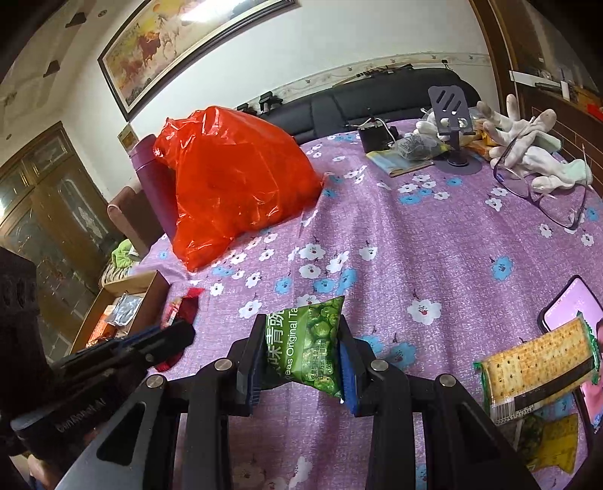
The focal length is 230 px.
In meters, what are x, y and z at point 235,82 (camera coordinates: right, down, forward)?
(-0.457, -1.300, 1.283)

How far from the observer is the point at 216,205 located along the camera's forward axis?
0.30 metres

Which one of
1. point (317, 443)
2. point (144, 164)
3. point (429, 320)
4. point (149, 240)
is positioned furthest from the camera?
point (149, 240)

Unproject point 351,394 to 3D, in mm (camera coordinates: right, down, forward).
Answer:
(19, 48, 72)

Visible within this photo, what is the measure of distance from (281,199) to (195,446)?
0.970 ft

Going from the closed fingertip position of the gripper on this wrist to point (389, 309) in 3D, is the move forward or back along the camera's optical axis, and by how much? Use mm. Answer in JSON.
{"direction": "forward", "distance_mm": 40}

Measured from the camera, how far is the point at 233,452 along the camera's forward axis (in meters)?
0.13

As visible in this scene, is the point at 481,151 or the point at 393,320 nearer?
the point at 393,320

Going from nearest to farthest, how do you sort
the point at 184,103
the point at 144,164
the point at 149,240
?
the point at 144,164 < the point at 149,240 < the point at 184,103

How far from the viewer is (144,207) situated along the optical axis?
1176mm

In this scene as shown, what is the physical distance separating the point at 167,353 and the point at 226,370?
0.235 feet

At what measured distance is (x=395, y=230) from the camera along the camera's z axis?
0.725ft

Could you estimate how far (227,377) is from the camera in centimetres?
7.2

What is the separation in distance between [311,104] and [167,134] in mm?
1252

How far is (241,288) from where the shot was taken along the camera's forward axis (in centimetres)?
25.8

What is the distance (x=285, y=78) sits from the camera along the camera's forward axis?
1230 millimetres

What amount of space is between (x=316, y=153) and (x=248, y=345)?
1.616 ft

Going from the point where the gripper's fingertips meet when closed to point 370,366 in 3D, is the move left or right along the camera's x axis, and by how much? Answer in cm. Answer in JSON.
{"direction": "right", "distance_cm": 2.7}

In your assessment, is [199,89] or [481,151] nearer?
[481,151]

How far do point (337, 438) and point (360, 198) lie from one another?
0.28 meters

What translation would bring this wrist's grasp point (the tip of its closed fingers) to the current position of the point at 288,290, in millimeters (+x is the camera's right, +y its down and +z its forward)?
(-10, -6, 99)

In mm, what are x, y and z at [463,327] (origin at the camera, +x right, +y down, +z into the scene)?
(121, 49, 132)

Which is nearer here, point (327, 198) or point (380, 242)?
point (380, 242)

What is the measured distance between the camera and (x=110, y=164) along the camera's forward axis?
2006 millimetres

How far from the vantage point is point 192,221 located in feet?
1.00

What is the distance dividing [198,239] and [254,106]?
5.066ft

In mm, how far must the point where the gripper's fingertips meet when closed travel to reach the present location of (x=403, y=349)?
79
